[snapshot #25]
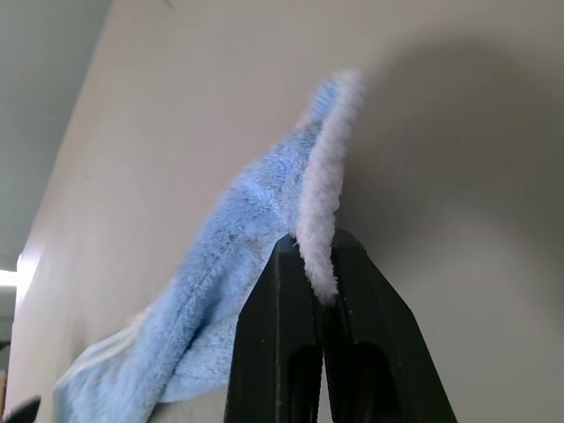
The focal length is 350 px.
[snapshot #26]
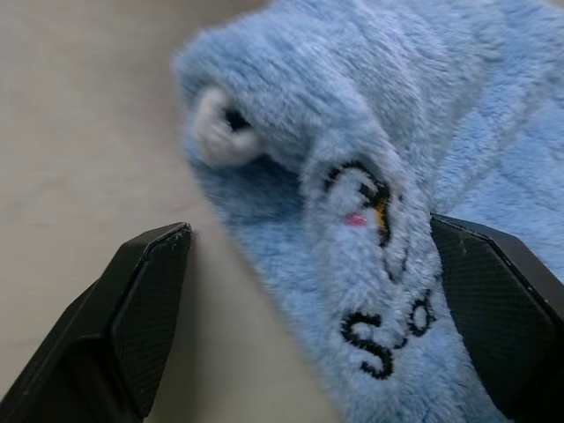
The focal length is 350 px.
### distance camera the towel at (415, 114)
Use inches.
3.3 inches.

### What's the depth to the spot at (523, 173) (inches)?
4.0 inches.

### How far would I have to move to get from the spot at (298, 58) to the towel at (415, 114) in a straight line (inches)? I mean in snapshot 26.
1.3 inches.

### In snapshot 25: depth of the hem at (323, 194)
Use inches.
3.0 inches.

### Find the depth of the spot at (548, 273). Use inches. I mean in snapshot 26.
2.6 inches.

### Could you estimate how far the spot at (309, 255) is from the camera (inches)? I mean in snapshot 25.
2.8 inches.

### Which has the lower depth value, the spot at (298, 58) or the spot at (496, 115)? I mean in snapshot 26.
The spot at (298, 58).

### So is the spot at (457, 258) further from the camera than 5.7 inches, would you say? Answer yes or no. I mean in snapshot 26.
No.

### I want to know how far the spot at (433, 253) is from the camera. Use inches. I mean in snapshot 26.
3.4 inches.

